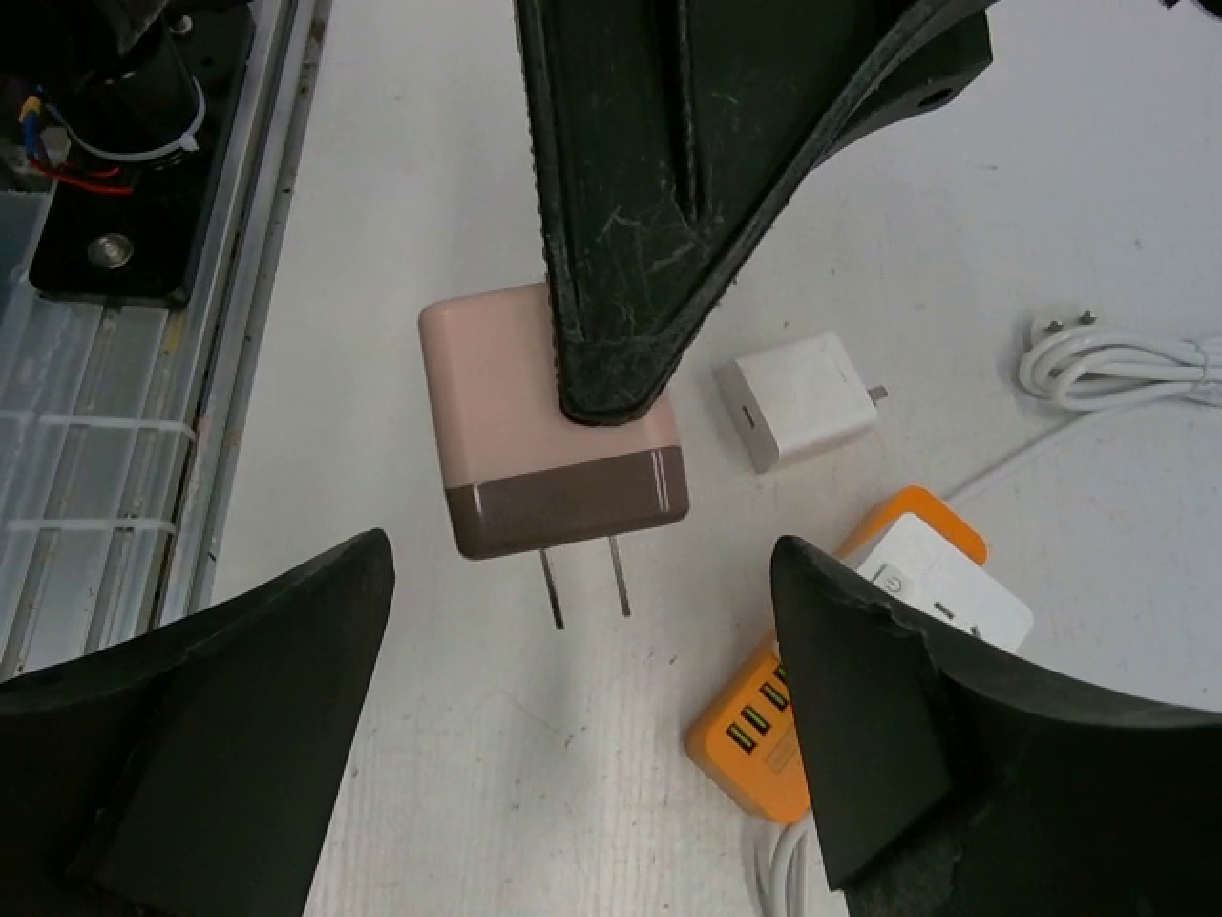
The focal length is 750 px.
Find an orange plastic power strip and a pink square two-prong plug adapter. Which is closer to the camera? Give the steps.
Orange plastic power strip: at (757, 736), depth ≈ 29.7 cm
Pink square two-prong plug adapter: at (512, 411), depth ≈ 12.6 cm
Depths: 12.6 < 29.7
Closer: pink square two-prong plug adapter
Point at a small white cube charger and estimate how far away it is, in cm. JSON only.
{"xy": [799, 402], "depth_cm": 35.0}
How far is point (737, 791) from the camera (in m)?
0.296
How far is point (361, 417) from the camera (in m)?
0.354
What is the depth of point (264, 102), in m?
0.414
